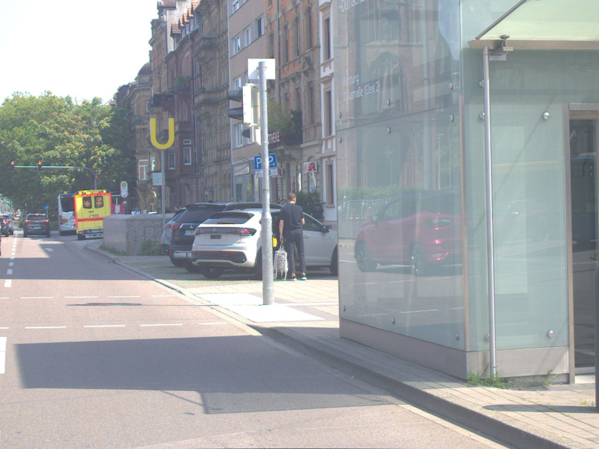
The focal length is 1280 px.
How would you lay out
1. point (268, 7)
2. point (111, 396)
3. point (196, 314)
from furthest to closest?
point (268, 7)
point (196, 314)
point (111, 396)

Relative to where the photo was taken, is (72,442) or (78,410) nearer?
(72,442)

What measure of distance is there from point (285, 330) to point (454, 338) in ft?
14.2

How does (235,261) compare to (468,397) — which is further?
(235,261)

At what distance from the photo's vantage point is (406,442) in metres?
8.27

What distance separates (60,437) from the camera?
834 cm

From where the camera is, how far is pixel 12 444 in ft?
27.1

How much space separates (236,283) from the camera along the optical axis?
25250mm

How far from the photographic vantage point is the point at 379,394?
10.2 metres

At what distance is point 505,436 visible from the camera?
8039 mm

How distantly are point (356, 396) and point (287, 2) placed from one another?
6327 centimetres

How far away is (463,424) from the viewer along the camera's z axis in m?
8.65

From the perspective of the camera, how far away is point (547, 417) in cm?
842

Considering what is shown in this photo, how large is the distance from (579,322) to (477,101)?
1.86m

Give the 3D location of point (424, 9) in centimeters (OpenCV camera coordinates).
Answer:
(104, -178, 1065)

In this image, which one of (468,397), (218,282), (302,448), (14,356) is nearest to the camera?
(302,448)

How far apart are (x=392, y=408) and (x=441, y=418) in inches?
18.9

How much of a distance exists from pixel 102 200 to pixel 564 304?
209ft

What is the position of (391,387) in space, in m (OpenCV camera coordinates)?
(0.73, 1.29, 10.25)

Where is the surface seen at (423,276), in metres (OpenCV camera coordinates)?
(1.05, 0.43, 10.79)

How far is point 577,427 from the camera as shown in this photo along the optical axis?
809cm

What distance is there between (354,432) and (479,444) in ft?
2.90
